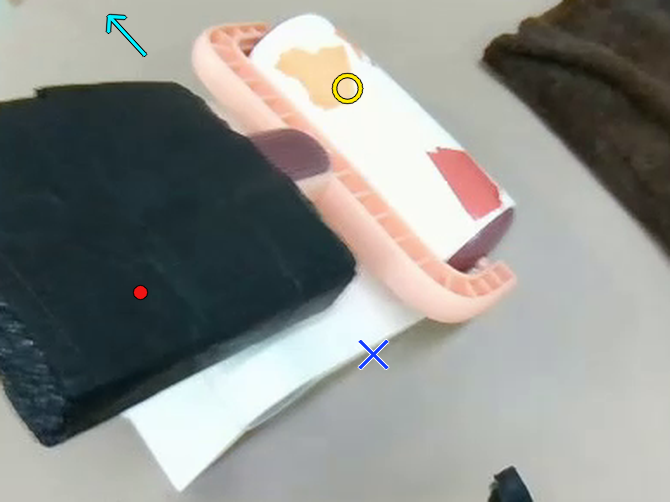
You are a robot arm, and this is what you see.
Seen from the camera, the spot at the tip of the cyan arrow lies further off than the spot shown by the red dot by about 7.0 inches.
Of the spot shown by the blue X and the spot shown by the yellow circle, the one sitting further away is the spot shown by the blue X.
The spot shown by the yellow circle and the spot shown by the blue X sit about 4.0 inches from each other.
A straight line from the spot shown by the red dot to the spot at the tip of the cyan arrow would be 9.2 inches long.
